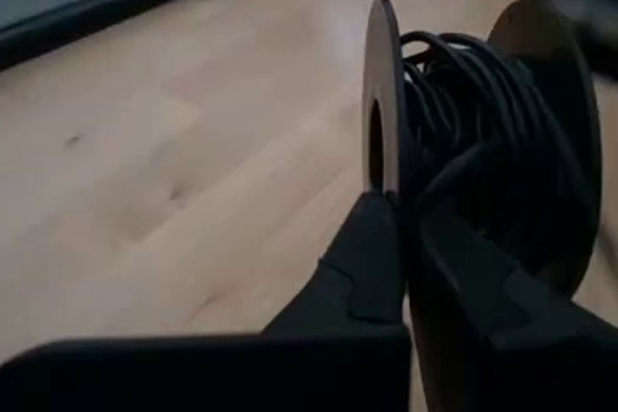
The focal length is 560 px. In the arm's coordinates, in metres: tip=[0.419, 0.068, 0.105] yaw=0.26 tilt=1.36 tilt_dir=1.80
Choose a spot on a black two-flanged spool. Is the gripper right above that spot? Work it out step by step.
Black two-flanged spool: pixel (530, 35)
Spot straight below the gripper: (409, 222)
Error right in the image ≈ 0.030 m
Error up in the image ≈ 0.046 m
Image right, in the arm's axes = (cos(yaw), sin(yaw)) = (cos(0.26), sin(0.26)) = (0.966, 0.257)
Image up, in the arm's axes = (-sin(yaw), cos(yaw)) = (-0.257, 0.966)
Move = error right · image right + error up · image up = 0.030 · (0.966, 0.257) + 0.046 · (-0.257, 0.966) = (0.017, 0.052) m
Target = tip + move = (0.419, 0.068) + (0.017, 0.052) = (0.436, 0.120) m
Length of the move = √(0.017² + 0.052²) = 0.055 m
Lined up (within 0.02 m)? 0.055 ≥ 0.02, so no
